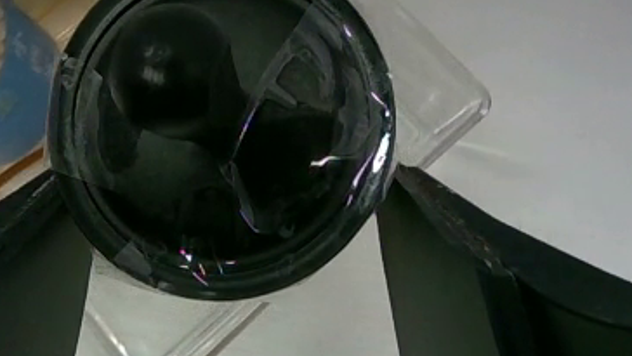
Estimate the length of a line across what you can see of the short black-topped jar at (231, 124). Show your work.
Actual size: about 5.9 cm
Edge pixels: (49, 124), (395, 124)
Size in pixels = 395 - 49 = 346 px
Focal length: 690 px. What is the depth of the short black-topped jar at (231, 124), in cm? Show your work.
Depth = focal length * actual size / size in pixels = 690 * 5.9 / 346 = 11.8 cm
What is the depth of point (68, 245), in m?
0.124
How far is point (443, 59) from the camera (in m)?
0.274
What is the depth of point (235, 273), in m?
0.110
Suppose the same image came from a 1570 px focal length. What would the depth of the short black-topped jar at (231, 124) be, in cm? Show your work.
Depth = focal length * actual size / size in pixels = 1570 * 5.9 / 346 = 26.8 cm
